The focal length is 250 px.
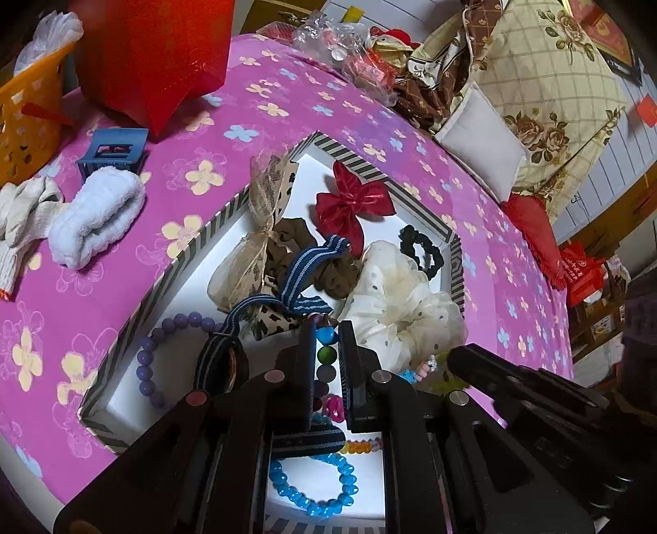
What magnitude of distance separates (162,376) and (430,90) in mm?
987

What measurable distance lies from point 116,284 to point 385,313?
0.198m

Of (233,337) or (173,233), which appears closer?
(233,337)

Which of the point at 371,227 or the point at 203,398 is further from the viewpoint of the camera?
the point at 371,227

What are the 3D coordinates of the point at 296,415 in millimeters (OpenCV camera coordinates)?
(-9, 44, 67)

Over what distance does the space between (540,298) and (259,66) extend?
0.890m

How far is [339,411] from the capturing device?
0.518ft

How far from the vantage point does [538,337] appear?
0.404 metres

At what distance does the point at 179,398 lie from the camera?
11.9cm

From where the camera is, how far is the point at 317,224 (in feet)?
0.776

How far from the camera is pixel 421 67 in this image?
651 mm

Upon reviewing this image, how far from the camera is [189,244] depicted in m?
0.134

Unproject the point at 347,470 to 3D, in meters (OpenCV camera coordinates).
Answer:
(0.016, 0.139, 0.134)

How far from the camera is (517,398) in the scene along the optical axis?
0.077 m

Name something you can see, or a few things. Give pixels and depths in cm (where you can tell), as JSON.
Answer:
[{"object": "purple bead bracelet", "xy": [148, 352]}, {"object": "black scrunchie", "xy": [423, 251], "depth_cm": 28.6}, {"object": "red bag", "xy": [152, 62]}, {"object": "red bow", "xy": [353, 201], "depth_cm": 25.2}, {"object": "blue striped band", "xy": [304, 271]}, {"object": "red cushion", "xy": [534, 234], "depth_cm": 68.1}]

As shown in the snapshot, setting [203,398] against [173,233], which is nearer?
[203,398]

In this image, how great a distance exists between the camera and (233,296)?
0.495 ft

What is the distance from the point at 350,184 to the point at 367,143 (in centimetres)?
18.1
